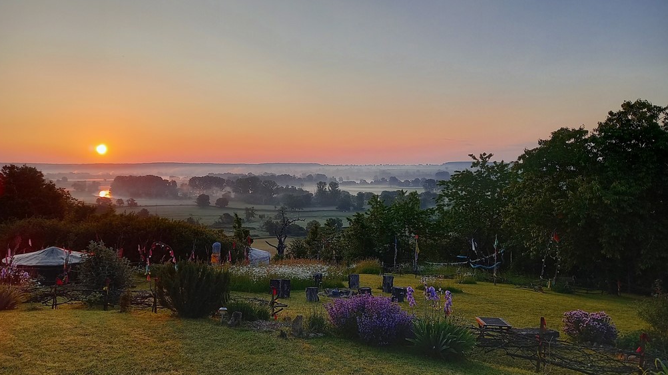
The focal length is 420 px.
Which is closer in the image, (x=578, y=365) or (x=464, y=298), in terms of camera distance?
(x=578, y=365)

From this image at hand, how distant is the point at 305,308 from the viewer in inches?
444

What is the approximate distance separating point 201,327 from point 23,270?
391 inches

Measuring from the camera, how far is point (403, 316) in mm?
7948

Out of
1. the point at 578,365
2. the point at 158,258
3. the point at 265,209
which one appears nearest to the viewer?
the point at 578,365

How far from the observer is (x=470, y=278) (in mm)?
19089

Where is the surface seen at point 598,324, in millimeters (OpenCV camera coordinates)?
(5317, 2754, 8513)

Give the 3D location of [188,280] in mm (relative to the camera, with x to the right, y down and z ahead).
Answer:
(-3183, 2054, 9256)

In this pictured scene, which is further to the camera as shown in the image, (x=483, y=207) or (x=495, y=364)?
(x=483, y=207)

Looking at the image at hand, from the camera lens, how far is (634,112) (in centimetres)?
1741

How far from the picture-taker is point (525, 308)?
12.7 metres

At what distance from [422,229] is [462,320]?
17009 millimetres

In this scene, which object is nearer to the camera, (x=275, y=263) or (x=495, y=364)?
(x=495, y=364)

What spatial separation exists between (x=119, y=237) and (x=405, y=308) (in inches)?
671

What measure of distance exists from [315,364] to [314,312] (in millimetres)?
2442

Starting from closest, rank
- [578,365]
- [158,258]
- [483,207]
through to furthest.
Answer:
1. [578,365]
2. [158,258]
3. [483,207]

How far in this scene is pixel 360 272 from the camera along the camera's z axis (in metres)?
21.6

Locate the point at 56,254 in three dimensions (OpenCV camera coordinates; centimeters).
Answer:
(-996, 244, 1517)

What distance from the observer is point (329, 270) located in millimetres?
18510

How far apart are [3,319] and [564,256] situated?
1956 cm

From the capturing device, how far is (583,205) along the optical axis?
651 inches

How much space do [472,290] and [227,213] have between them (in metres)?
44.0

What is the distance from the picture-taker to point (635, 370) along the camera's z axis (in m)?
6.62
